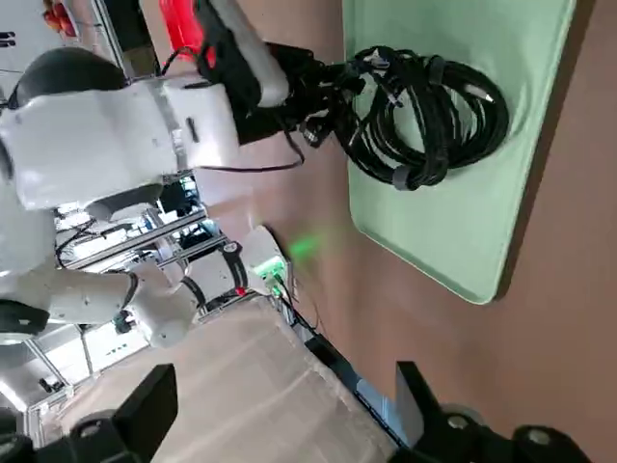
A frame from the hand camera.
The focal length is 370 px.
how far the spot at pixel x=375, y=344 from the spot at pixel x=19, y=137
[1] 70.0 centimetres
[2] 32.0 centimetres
[1]
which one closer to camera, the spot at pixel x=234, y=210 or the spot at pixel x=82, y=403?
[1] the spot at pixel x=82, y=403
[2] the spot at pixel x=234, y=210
[2]
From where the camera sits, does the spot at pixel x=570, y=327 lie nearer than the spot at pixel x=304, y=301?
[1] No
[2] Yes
[2]
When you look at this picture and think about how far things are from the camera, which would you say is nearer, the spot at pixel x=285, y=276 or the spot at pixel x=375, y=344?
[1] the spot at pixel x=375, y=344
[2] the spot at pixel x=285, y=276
[1]
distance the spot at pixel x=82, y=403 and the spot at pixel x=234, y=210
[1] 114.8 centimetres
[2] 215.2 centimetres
[1]
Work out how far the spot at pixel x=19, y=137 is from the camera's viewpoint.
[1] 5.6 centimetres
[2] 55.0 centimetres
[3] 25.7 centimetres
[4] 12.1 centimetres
[3]
